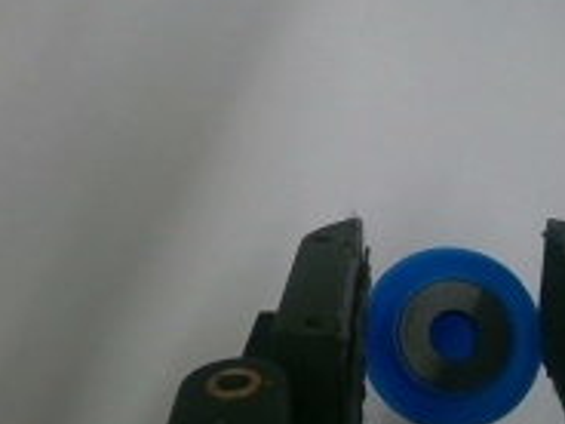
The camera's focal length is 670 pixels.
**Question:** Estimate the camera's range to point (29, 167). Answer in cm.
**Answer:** Around 16.6 cm.

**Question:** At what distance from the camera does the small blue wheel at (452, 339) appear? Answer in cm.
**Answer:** Around 8.6 cm.

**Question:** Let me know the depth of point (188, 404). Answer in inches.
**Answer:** Around 2.7 in.

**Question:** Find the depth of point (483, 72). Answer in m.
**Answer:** Around 0.172 m.

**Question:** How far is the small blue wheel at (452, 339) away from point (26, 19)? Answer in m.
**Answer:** Around 0.145 m.

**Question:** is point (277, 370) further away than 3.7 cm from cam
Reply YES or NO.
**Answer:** YES.

